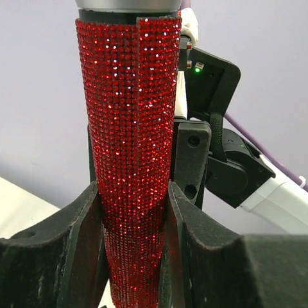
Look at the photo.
From the camera's point of view, how much farther is the surface at (34, 218) than the surface at (173, 227)? 567 mm
distance from camera to the surface at (305, 70)? 525 mm
Who is nearer to the camera, the surface at (278, 73) or the surface at (254, 186)? the surface at (254, 186)
